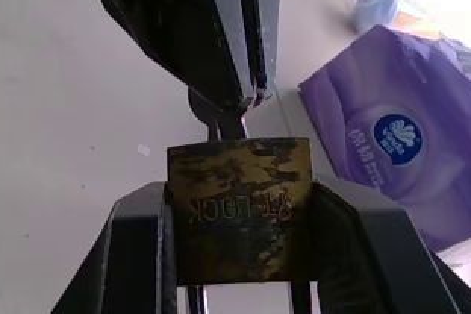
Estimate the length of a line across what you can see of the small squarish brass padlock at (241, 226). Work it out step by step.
True span ≈ 2.3 cm
Edges: (238, 140), (243, 282)
Span in the image = √((243 - 238)² + (282 - 140)²) = 142 px
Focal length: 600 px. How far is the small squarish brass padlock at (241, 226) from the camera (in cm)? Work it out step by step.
Depth = focal length × true span / span in the image = 600 × 2.3 / 142 = 9.7 cm
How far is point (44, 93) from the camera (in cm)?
23.5
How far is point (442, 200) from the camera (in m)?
0.297
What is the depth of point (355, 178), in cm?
33.1
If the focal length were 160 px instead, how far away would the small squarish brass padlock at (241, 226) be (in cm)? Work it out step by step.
Depth = focal length × true span / span in the image = 160 × 2.3 / 142 = 2.6 cm
